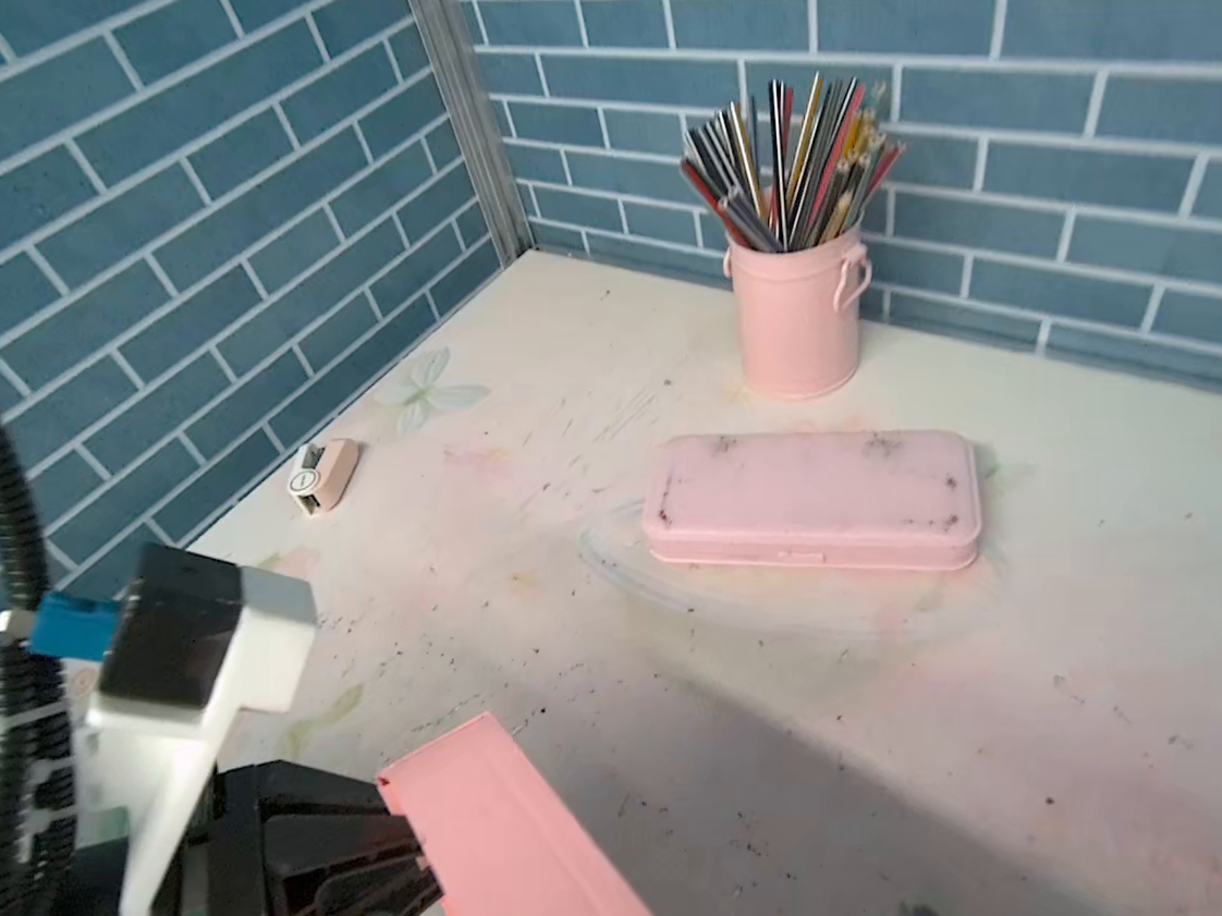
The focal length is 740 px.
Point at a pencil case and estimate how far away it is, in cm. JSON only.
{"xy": [860, 500], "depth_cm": 45.2}
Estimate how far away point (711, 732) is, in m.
0.41
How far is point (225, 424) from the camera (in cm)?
67.2
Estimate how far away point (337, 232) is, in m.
0.70
